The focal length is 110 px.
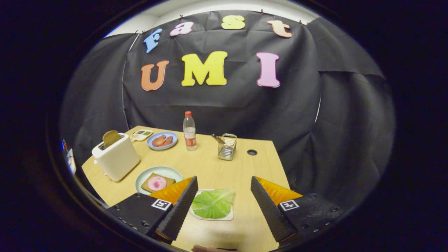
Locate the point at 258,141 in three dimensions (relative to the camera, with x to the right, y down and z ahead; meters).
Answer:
(0.195, 0.091, 0.679)

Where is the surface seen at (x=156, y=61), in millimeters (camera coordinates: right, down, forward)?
(-627, -692, 655)

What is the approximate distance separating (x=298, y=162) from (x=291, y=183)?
24.3cm

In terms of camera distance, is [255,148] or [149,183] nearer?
[149,183]

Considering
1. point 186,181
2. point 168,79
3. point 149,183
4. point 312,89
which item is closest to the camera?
point 186,181

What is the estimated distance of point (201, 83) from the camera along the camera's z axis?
2.433ft

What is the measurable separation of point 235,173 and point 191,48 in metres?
0.997

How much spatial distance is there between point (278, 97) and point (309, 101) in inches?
10.30

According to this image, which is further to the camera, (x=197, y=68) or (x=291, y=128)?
(x=291, y=128)

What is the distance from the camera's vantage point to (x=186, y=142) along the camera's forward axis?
554mm

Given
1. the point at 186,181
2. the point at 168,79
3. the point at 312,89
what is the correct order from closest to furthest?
the point at 186,181 → the point at 312,89 → the point at 168,79

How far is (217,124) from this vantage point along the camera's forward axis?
841 millimetres

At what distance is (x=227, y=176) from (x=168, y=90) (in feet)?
2.710

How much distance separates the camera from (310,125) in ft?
2.300

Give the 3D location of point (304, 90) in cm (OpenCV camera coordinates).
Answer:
(56.5, -32.1, 63.2)

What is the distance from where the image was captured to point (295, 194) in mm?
78

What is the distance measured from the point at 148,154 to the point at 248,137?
71.1 cm

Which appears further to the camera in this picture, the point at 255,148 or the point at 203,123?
the point at 203,123

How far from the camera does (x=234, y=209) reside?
10.01 inches

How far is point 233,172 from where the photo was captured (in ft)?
1.428

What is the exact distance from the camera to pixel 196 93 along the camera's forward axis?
77.8 centimetres

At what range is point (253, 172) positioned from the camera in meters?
0.434

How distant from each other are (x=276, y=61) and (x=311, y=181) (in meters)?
1.011
